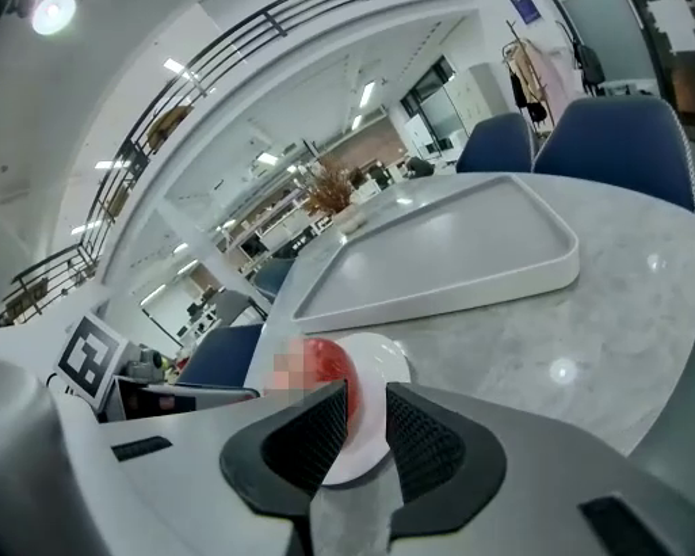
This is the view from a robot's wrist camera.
the spot at 293,292 farther than the spot at 473,195 by - 26.9 centimeters
d(the spot at 331,248, the spot at 293,292) - 21.0 centimeters
the apple at 331,365–the spot at 178,320 distance - 910.5 centimeters
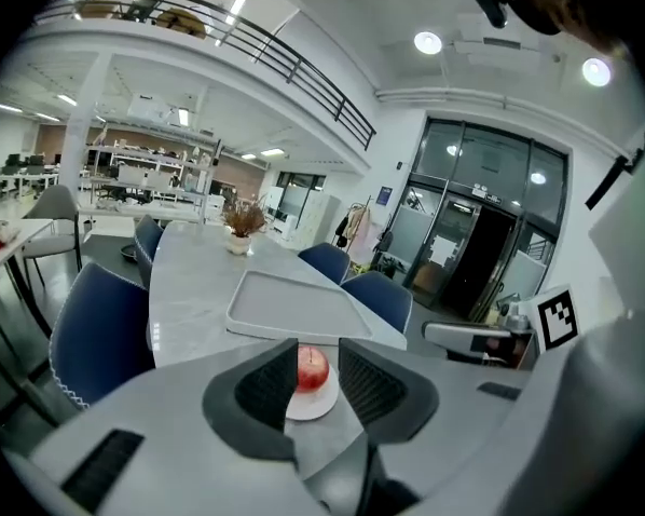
the spot at 409,208 farther than the apple at 312,369 by - 331.6 centimeters
d(the spot at 364,335, the apple at 312,369) - 26.3 centimeters
the spot at 378,240–the spot at 409,208 distance - 123.5 centimeters
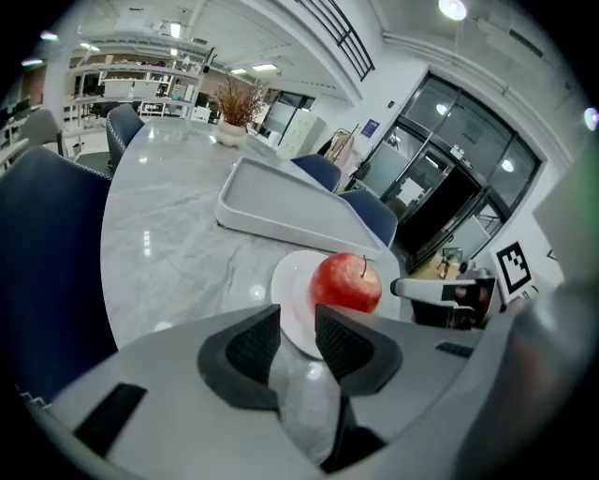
the spot at 173,178 farther than the plate at 290,285 by - 3.2 centimeters
d(the apple at 345,281, the spot at 173,178) - 33.1 centimeters
the spot at 231,217–the spot at 250,113 distance - 47.5 centimeters
